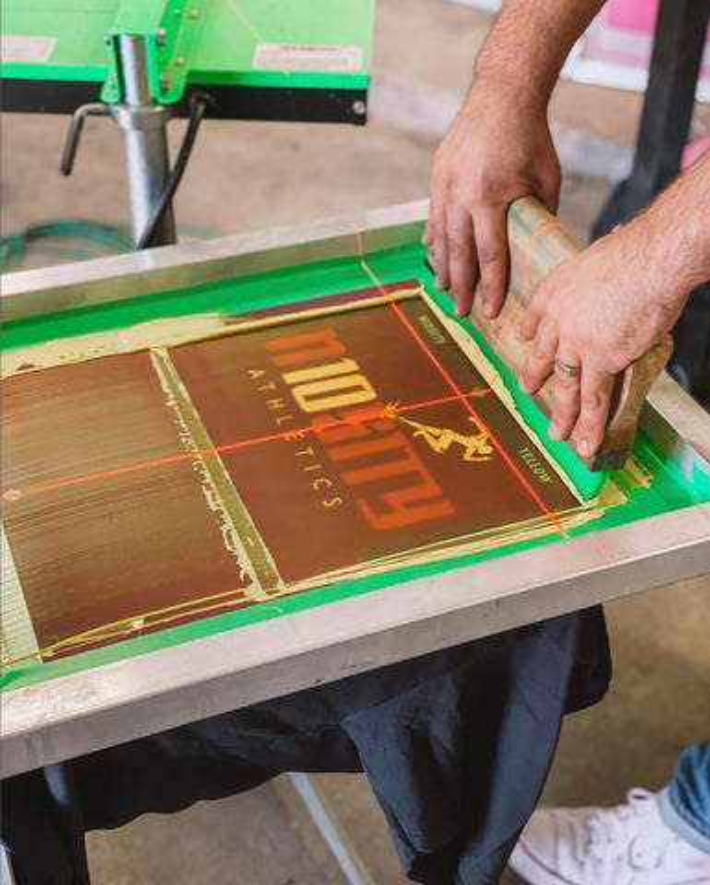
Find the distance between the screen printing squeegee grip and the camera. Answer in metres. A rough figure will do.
1.5 m

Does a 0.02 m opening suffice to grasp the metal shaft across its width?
no

